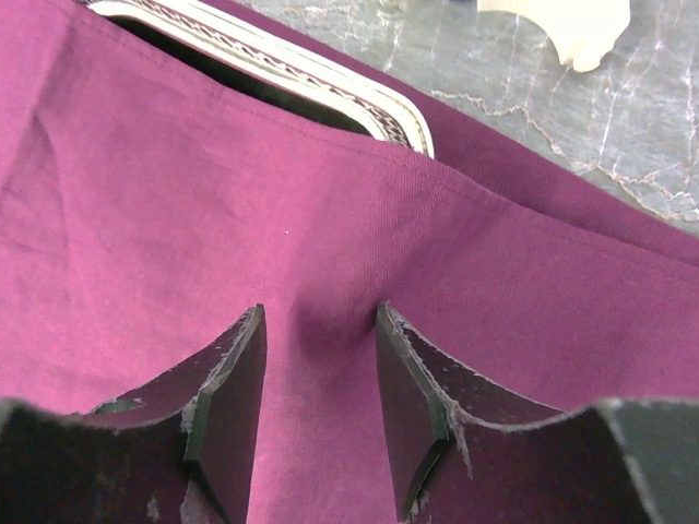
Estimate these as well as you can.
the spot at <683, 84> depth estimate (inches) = 7.6
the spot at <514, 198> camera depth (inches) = 8.0
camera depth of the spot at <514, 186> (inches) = 8.0
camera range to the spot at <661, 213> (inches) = 7.7
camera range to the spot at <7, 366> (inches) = 7.9
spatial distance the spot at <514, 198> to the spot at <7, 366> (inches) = 9.2
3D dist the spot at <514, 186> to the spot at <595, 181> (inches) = 1.3
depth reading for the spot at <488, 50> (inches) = 8.2
